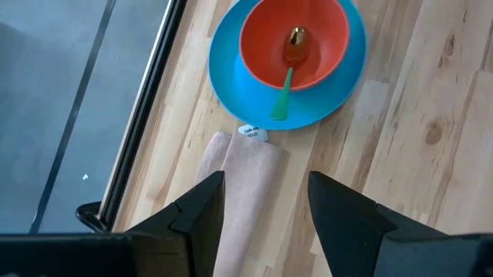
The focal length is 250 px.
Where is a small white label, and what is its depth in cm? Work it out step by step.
Pixel: (252, 132)
Opposite edges: (238, 128), (267, 136)
Size in pixels = sqrt((267 - 238)^2 + (136 - 128)^2) = 30 px
Real size ≈ 5.2 cm
Distance from the camera = focal length * real size / size in pixels = 250 * 5.2 / 30 = 43.3 cm
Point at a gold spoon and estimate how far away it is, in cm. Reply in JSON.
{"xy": [291, 58], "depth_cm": 40.3}
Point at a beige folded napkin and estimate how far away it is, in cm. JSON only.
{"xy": [245, 188], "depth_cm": 41.1}
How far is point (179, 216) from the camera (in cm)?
6.5
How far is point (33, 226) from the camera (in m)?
1.81
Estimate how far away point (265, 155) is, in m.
0.40
